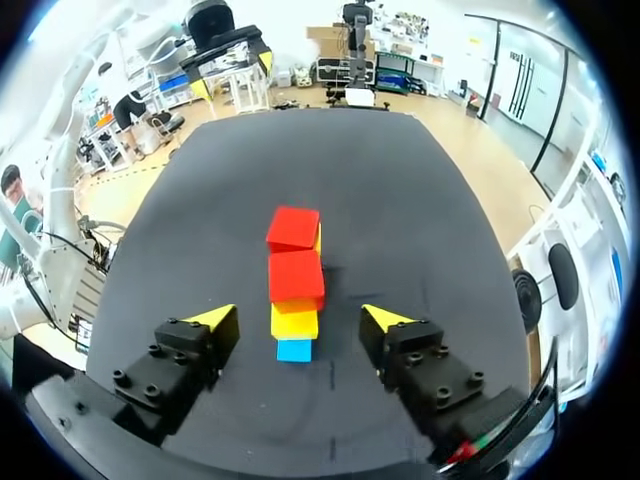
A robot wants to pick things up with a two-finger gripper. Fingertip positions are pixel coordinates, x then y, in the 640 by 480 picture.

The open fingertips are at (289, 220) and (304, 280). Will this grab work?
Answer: No

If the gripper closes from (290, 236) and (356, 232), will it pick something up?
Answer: No

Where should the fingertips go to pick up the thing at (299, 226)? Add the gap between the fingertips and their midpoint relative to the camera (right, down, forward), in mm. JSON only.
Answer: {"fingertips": [[261, 279], [335, 276]], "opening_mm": 52, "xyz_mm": [-6, 32, 147]}

